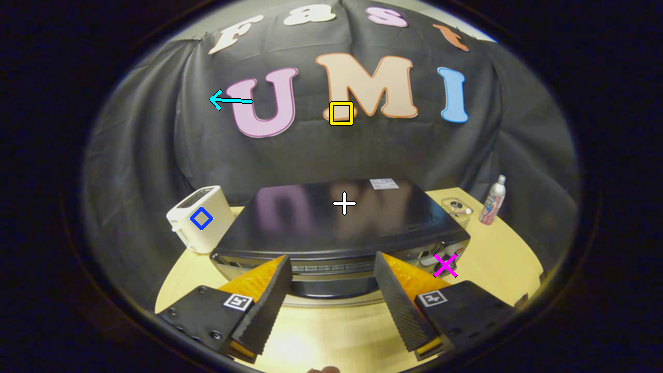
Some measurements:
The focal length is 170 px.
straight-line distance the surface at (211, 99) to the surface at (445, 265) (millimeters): 928
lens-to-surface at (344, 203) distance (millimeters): 262
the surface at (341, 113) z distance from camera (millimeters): 523
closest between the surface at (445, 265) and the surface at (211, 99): surface at (445, 265)
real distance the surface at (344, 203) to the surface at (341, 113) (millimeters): 422
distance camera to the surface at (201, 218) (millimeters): 363
